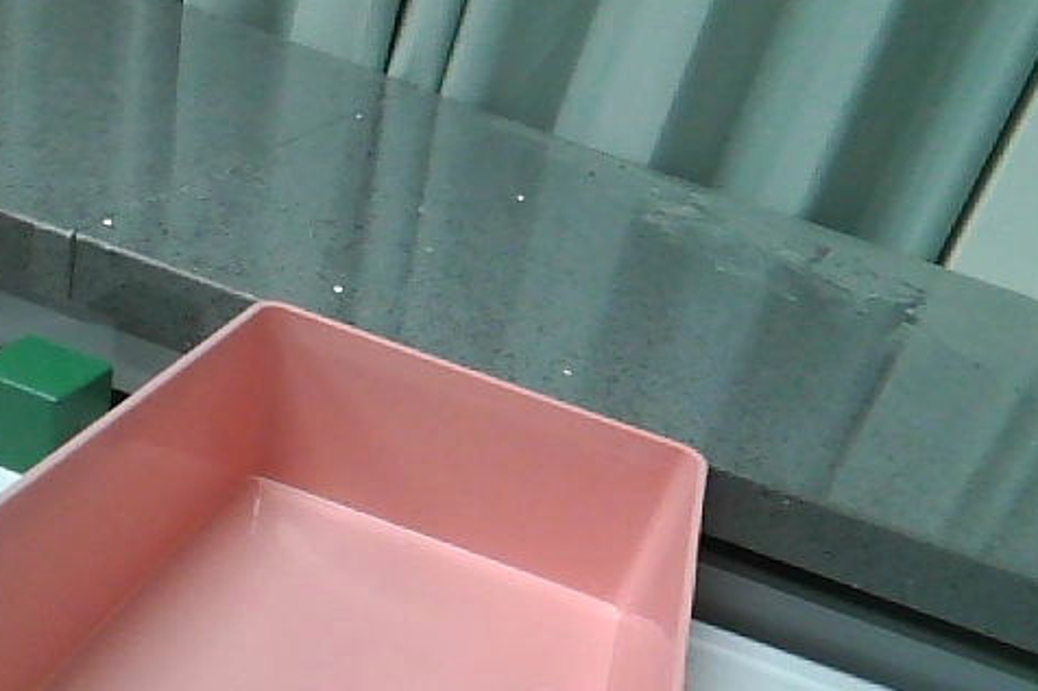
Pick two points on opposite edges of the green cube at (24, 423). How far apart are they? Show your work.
Actual size ≈ 6.6 cm
Edges: (8, 468), (54, 345)
Size in the image = √((54 − 8)² + (468 − 345)²) = 131 px
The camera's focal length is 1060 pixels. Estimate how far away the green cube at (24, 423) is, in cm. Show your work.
Depth = focal length × actual size / size in the image = 1060 × 6.6 / 131 = 53.4 cm
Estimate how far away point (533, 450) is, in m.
0.534
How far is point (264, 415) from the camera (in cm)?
55.3
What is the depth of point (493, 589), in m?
0.547
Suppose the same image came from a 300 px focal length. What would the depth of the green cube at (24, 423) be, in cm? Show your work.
Depth = focal length × actual size / size in the image = 300 × 6.6 / 131 = 15.1 cm
